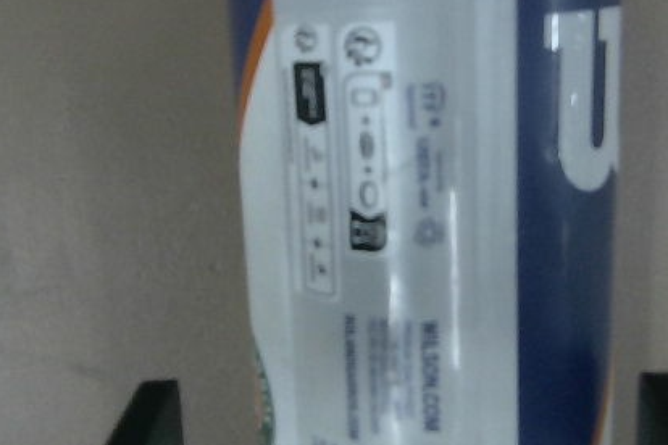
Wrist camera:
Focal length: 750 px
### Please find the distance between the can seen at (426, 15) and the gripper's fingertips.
8.9 centimeters

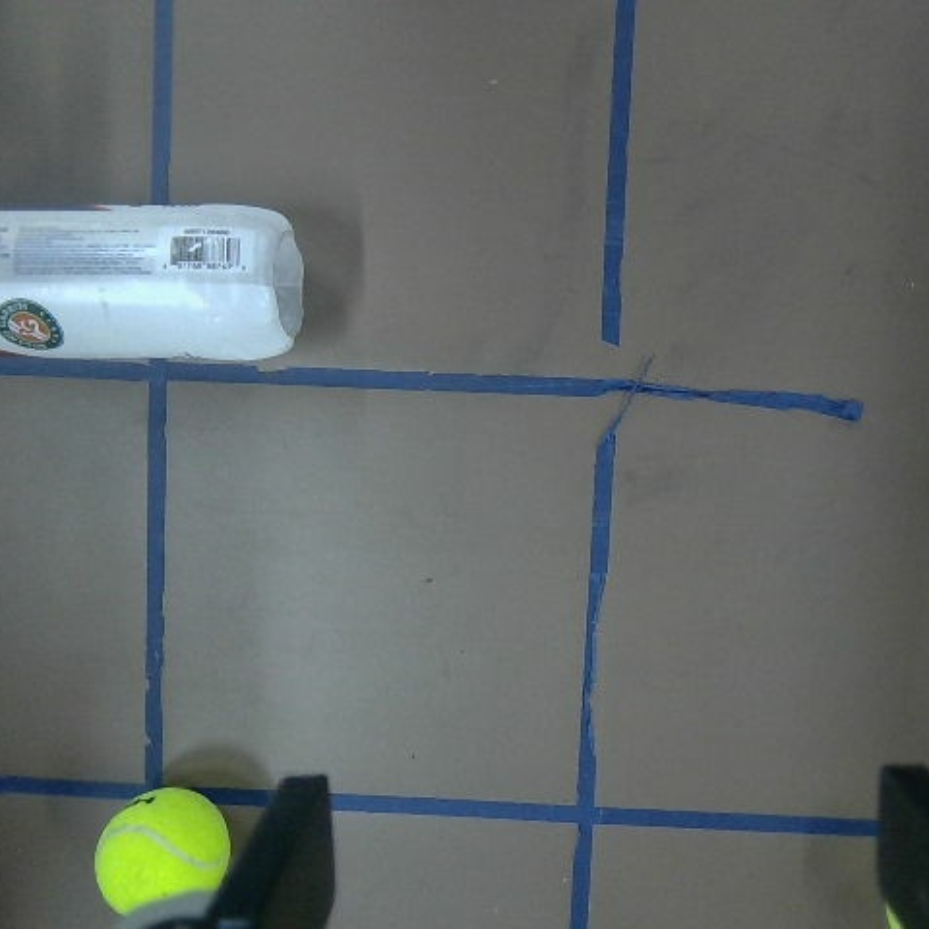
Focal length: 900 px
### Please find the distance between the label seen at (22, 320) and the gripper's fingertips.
38.3 centimeters

